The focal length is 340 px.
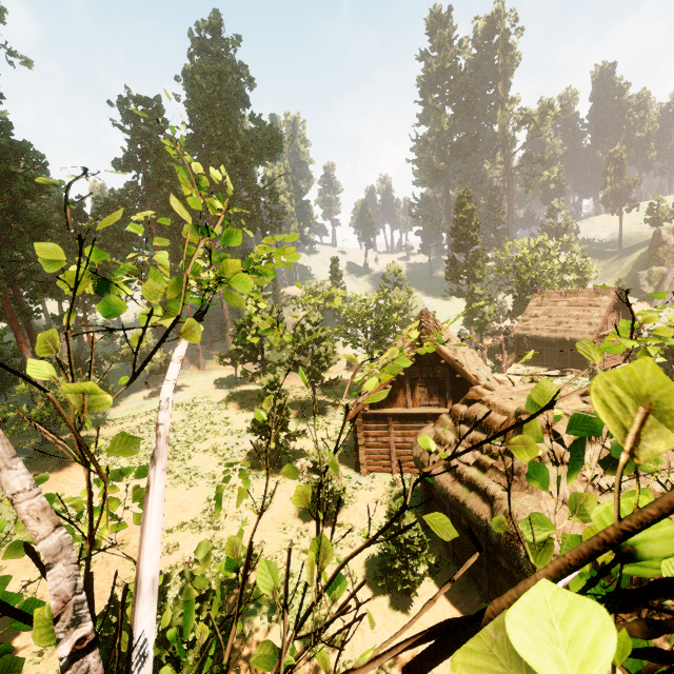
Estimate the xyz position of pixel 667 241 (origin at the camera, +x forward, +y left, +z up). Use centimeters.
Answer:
(5412, -5303, 1531)

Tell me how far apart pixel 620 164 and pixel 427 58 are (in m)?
52.2

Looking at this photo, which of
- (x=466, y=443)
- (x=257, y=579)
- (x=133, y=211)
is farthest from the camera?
(x=133, y=211)

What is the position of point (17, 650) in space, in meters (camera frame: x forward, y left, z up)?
(11.34, 10.76, -10.55)

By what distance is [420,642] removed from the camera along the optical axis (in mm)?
1036

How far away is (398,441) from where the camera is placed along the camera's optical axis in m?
18.7

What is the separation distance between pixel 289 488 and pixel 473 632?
20254mm

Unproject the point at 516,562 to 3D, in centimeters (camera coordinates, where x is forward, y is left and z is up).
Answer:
(910, -485, -610)

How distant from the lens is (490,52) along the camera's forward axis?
76.8m

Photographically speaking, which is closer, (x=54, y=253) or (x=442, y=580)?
(x=54, y=253)

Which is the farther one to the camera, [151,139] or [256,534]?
[151,139]

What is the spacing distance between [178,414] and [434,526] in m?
32.6

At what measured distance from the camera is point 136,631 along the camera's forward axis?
6.40ft

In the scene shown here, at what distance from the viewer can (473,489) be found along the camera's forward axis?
11008 mm

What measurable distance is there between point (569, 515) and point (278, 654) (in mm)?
2695

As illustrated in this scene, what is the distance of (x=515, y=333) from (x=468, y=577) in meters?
31.7

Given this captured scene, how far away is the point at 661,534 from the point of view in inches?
45.1

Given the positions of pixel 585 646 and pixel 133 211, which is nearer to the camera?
pixel 585 646

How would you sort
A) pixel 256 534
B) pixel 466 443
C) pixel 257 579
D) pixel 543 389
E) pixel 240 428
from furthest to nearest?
pixel 240 428, pixel 256 534, pixel 466 443, pixel 543 389, pixel 257 579

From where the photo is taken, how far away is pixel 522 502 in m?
9.25

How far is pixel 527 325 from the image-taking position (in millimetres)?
37625

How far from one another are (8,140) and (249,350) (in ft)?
81.6

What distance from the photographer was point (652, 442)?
37.4 inches
